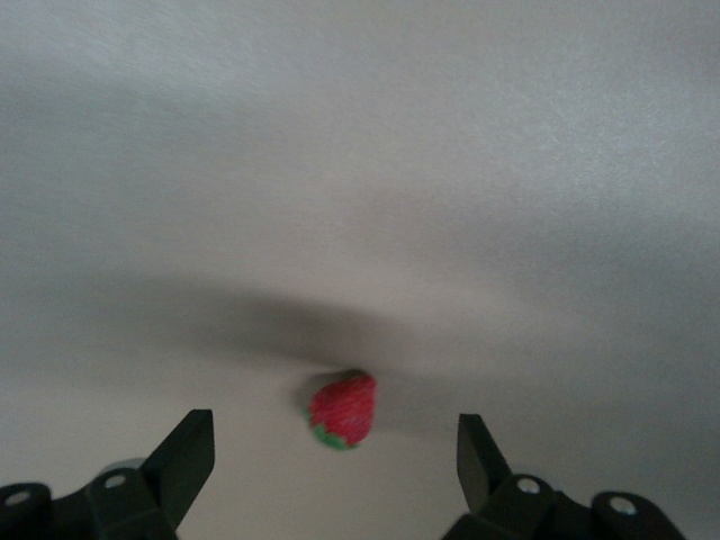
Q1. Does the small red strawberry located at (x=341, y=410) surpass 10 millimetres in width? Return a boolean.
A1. true

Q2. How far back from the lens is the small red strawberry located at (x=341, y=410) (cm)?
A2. roughly 20.1 centimetres

